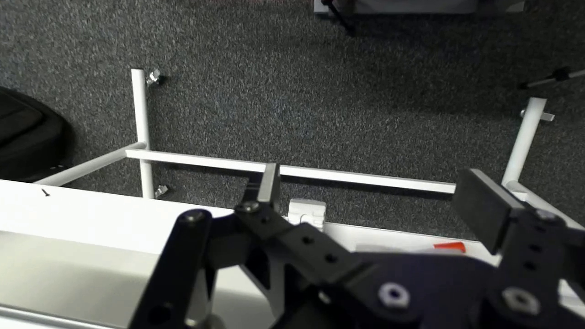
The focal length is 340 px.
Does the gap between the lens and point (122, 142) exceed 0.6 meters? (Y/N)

Y

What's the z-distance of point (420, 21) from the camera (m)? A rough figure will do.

Approx. 1.0 meters

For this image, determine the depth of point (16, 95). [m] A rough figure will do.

Approx. 1.2 meters

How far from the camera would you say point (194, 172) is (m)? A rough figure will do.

Approx. 1.3 meters

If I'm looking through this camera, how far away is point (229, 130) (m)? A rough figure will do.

Approx. 1.2 meters

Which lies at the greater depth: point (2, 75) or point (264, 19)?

Point (2, 75)

